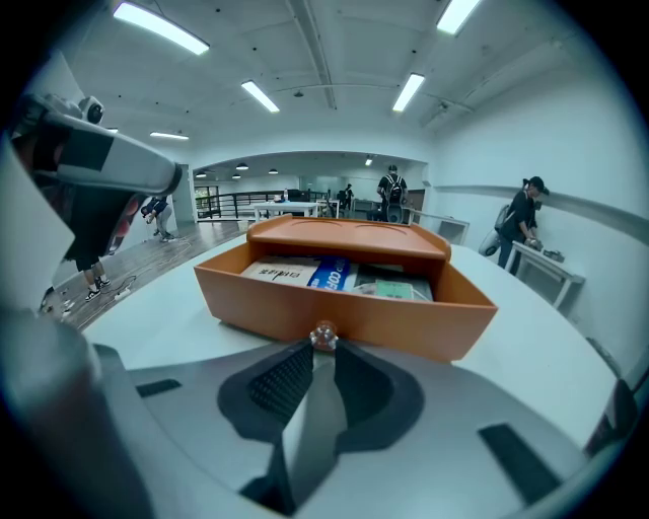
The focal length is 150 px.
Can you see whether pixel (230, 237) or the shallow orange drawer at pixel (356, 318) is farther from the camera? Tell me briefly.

It would be pixel (230, 237).

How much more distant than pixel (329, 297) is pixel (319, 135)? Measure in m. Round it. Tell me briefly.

It's 3.34 meters farther away.

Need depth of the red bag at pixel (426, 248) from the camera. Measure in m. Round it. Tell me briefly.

I don't see a red bag.

